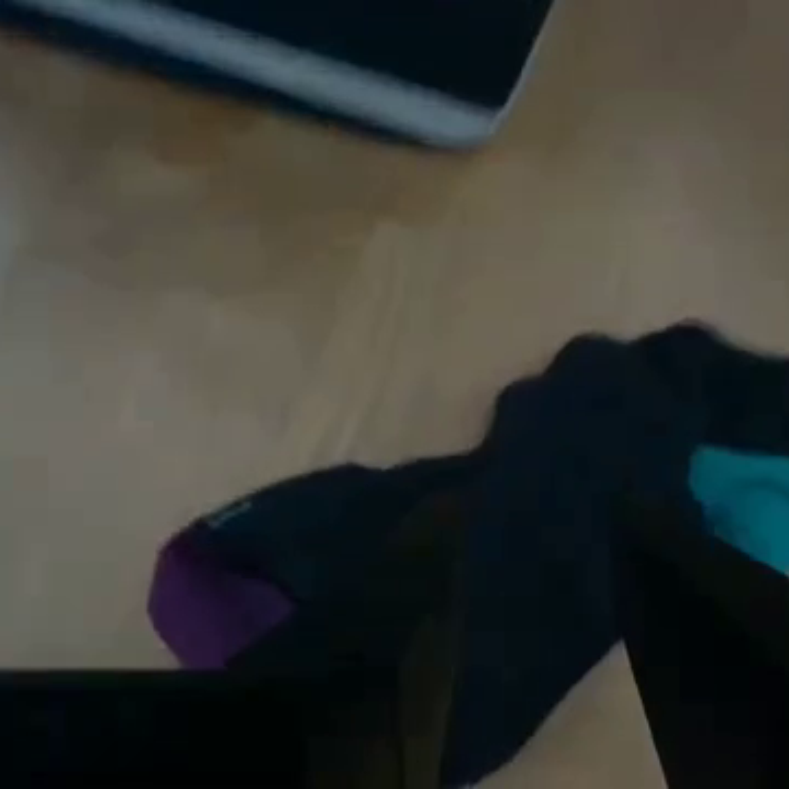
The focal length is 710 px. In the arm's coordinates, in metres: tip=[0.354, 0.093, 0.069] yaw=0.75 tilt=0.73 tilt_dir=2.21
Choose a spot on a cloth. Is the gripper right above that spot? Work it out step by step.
Cloth: pixel (667, 417)
Going straight down, the gripper lands at: (496, 574)
Offset right in the picture ~ 0.045 m
Offset up in the picture ~ 0.039 m
Picture right, in the arm's axes = (cos(yaw), sin(yaw)) = (cos(0.75), sin(0.75)) = (0.732, 0.682)
Picture up, in the arm's axes = (-sin(yaw), cos(yaw)) = (-0.682, 0.732)
Move = offset right * picture right + offset up * picture up = 0.045 * (0.732, 0.682) + 0.039 * (-0.682, 0.732) = (0.006, 0.059) m
Goal = tip + move = (0.354, 0.093) + (0.006, 0.059) = (0.360, 0.152) m
Distance to move = sqrt(0.006**2 + 0.059**2) = 0.059 m
Lined up (within 0.02 m)? 0.059 >= 0.02, so no
